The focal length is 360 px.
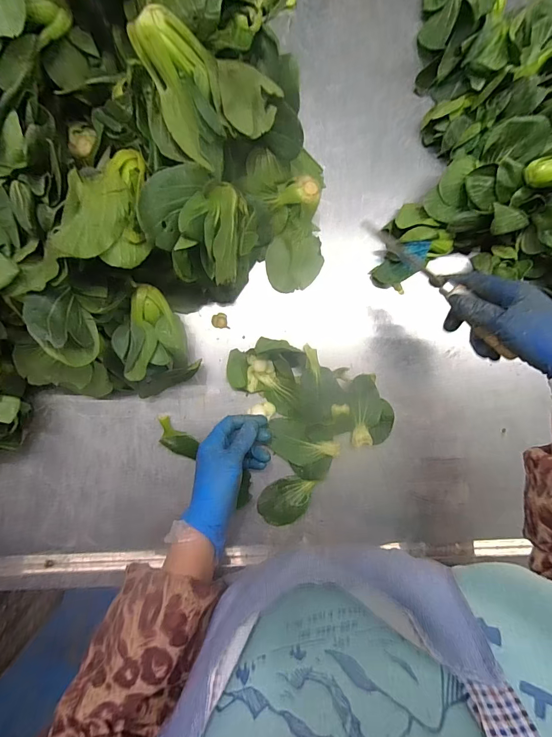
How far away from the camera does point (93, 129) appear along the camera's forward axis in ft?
1.29

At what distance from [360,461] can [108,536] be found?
314 millimetres

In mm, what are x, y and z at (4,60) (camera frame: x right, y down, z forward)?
(-237, -268, 317)

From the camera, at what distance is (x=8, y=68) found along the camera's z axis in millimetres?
321

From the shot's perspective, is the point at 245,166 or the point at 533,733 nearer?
the point at 533,733

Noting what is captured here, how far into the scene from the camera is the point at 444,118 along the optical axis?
43.9 centimetres

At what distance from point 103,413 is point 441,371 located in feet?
1.40

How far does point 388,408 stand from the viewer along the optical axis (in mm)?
450

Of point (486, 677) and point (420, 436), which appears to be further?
point (420, 436)

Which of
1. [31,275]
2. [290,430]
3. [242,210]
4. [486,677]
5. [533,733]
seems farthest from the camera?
[290,430]

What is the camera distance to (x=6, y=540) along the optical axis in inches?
16.62

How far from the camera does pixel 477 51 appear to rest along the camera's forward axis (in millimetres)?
412

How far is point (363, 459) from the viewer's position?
44.7 centimetres

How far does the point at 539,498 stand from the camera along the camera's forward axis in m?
0.32

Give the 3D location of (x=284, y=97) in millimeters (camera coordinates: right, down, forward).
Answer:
(9, -272, 365)

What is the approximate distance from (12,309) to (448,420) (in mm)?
501

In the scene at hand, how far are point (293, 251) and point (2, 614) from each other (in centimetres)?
109.2

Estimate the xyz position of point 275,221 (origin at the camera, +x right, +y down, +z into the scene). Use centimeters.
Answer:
(0.0, -17.4, 43.0)

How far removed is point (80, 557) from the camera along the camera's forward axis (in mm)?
433

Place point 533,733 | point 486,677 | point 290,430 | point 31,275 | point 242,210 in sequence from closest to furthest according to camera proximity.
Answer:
1. point 533,733
2. point 486,677
3. point 31,275
4. point 242,210
5. point 290,430

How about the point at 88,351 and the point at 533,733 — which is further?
the point at 88,351

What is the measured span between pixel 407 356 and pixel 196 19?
39.9 cm

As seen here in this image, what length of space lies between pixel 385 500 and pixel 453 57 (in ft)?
1.73
